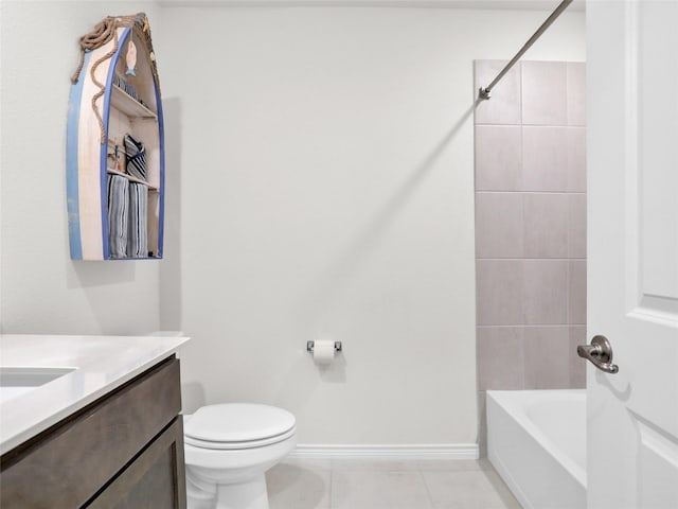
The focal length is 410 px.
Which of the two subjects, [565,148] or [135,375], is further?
[565,148]

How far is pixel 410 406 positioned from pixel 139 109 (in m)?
1.89

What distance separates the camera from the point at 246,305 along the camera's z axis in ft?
7.06

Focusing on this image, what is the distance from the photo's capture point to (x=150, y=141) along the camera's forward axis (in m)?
1.80

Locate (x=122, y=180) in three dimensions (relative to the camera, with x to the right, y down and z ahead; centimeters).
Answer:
(-79, -27, 151)

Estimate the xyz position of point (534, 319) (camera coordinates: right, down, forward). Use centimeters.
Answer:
(102, 34, 217)

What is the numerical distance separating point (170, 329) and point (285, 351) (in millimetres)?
614

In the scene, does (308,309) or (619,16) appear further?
(308,309)

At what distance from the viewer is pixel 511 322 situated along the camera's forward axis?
2162 mm

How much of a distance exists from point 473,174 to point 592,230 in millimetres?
1285

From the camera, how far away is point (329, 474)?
2.02 meters

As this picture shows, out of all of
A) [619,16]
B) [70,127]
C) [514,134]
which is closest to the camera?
[619,16]

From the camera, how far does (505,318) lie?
2160 mm

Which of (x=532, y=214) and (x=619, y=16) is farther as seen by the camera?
(x=532, y=214)

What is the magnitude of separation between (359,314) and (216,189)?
98 cm

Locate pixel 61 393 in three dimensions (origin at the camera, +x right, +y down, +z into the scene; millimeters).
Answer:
(-443, 223, 662)

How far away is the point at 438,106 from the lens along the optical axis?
84.7 inches

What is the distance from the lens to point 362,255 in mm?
2150

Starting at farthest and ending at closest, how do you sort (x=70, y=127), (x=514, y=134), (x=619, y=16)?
(x=514, y=134), (x=70, y=127), (x=619, y=16)

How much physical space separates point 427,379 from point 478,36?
1.80m

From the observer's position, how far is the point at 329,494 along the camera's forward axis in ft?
6.08

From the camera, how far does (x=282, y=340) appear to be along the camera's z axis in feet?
7.07

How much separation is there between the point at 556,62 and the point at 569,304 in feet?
4.16
